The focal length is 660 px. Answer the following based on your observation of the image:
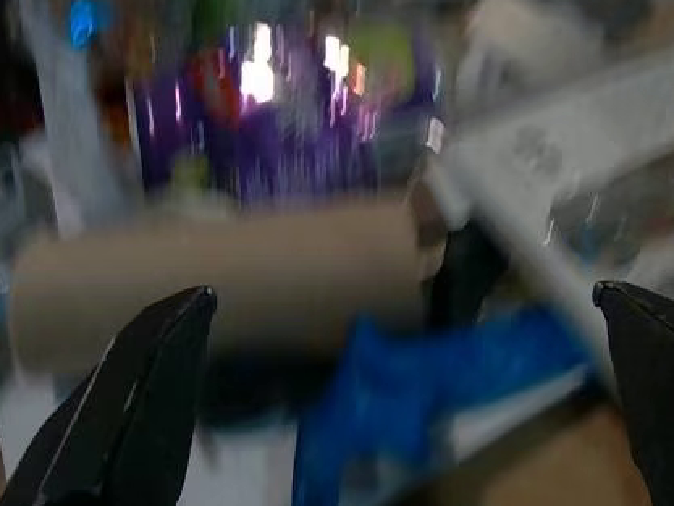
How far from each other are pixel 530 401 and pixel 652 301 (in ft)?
0.269

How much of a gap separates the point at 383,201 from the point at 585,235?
0.061m

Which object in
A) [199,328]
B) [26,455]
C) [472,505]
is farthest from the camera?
[472,505]

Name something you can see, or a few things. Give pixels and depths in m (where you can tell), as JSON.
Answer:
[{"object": "blue scrap", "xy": [396, 388], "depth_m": 0.160}, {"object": "cardboard tube", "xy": [219, 283]}]

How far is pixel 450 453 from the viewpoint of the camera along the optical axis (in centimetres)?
16.2

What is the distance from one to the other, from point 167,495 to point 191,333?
0.023 meters

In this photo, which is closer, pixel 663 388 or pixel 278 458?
pixel 663 388

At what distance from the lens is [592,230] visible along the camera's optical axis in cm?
19.4

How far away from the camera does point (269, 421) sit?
167 millimetres

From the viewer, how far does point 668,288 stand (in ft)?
0.600

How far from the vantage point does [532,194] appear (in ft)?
0.652

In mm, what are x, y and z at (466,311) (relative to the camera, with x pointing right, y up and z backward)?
(36, -16, -183)

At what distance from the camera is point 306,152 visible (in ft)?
0.709

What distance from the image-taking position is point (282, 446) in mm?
162

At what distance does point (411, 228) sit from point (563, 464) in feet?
0.240

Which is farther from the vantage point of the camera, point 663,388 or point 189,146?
point 189,146

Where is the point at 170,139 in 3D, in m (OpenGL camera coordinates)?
(-0.056, 0.038, -0.222)

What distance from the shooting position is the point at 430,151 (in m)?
0.213
